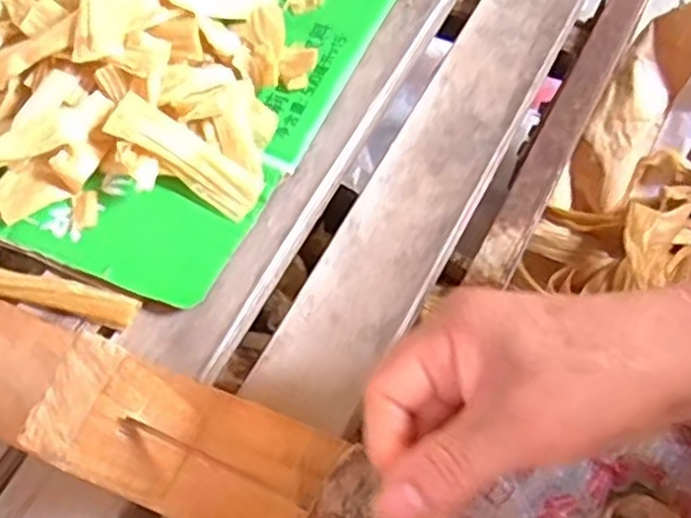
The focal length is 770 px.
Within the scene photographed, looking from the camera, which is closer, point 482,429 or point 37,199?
point 482,429

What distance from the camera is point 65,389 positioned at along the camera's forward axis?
0.26 m

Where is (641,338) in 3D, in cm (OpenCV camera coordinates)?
(9.7, 2.6, 25.2)

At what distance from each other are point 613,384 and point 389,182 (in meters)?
0.21

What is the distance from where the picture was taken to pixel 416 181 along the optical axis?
433mm

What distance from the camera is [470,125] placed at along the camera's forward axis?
1.470ft

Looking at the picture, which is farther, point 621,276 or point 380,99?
point 621,276

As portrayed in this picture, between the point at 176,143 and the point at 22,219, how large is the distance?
0.10 m

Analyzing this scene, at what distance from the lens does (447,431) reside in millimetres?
257

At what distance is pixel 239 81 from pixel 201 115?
0.03 m

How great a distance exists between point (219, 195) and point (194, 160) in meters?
0.02

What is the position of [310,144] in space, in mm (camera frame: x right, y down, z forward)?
(-20, -66, 441)

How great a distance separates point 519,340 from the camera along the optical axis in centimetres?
25.6

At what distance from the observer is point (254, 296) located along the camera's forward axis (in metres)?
0.41

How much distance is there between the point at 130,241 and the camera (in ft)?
1.35

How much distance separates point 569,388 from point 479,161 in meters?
0.21

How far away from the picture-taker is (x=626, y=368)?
0.25m

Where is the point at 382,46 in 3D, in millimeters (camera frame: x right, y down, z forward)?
(23, -131, 476)

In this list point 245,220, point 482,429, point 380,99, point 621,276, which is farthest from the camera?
point 621,276

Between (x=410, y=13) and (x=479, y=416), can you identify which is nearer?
(x=479, y=416)

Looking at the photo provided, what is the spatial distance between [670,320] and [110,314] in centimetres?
26.9

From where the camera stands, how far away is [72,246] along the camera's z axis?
1.351ft

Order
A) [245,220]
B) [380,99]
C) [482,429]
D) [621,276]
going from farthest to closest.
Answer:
[621,276]
[380,99]
[245,220]
[482,429]
